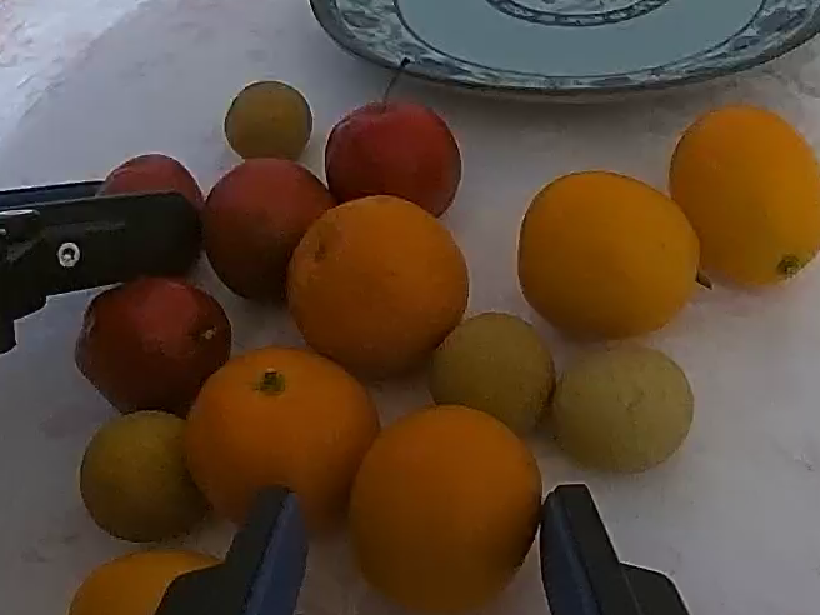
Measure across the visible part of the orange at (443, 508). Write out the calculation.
Physical size ~ 3.4 cm
Edges: (403, 604), (484, 414)
Size in pixels = sqrt((484 - 403)**2 + (604 - 414)**2) = 207 px
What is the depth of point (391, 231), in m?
0.145
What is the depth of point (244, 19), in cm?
26.5
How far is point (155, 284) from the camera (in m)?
0.154
